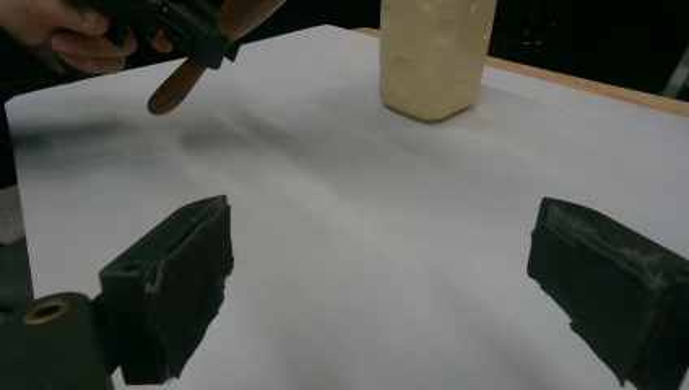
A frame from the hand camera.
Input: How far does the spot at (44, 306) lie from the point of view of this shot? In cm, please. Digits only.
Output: 6.0
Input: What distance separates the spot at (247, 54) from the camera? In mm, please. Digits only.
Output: 538
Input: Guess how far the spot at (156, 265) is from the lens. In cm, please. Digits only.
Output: 6.2
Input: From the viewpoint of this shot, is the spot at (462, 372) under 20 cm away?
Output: yes
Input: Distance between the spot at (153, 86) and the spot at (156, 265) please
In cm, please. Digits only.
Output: 46.3
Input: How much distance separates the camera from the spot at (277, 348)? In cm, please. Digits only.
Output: 16.7
